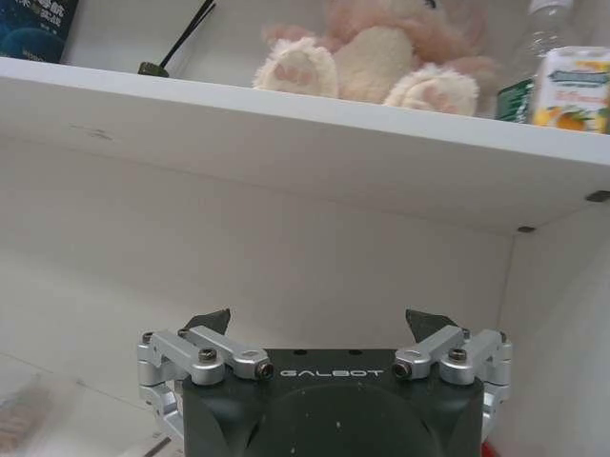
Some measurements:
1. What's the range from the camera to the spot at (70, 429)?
Roughly 15.9 inches from the viewpoint.
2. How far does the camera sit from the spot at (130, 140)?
Its depth is about 16.5 inches.
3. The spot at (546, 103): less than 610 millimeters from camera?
Yep
